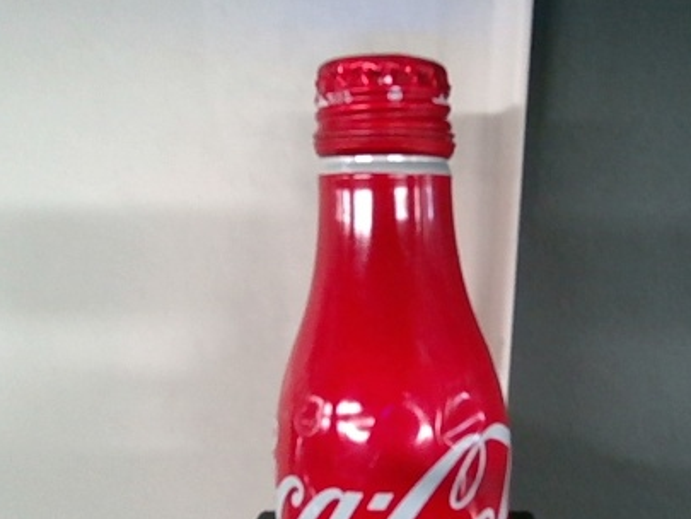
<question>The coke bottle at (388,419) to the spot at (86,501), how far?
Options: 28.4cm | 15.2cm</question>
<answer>15.2cm</answer>
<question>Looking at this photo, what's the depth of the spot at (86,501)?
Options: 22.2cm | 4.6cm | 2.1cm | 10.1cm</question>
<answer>22.2cm</answer>
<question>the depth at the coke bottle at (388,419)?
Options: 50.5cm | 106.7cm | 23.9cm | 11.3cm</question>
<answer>11.3cm</answer>
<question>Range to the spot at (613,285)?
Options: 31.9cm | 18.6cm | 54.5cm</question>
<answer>18.6cm</answer>
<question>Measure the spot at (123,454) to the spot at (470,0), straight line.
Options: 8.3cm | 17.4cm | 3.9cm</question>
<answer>17.4cm</answer>
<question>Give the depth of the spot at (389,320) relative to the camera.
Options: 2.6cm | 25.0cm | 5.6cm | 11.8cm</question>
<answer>11.8cm</answer>
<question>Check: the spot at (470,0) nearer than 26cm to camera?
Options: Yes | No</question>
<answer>Yes</answer>
